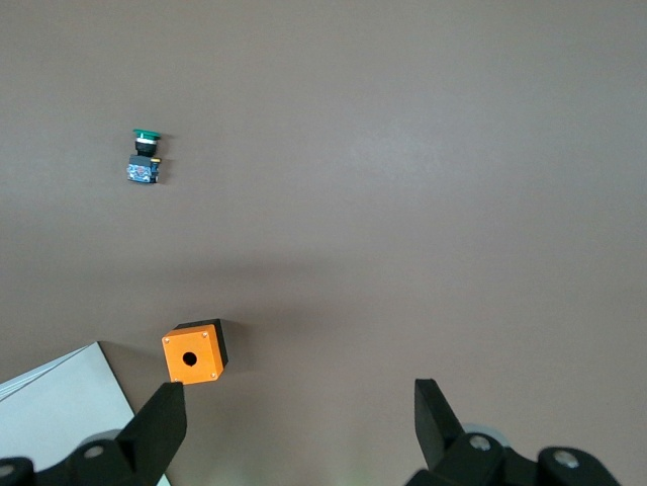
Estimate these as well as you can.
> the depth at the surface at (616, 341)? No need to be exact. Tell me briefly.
About 63 centimeters.
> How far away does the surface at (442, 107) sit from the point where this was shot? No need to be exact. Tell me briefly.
Maybe 59 centimeters.
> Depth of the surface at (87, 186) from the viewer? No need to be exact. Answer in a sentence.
The depth is 62 centimeters.
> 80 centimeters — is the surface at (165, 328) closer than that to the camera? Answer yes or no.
Yes.
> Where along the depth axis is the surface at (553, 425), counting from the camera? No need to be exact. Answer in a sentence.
The camera is 65 centimeters from the surface at (553, 425).
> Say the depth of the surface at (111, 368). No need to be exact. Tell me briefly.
About 66 centimeters from the camera.
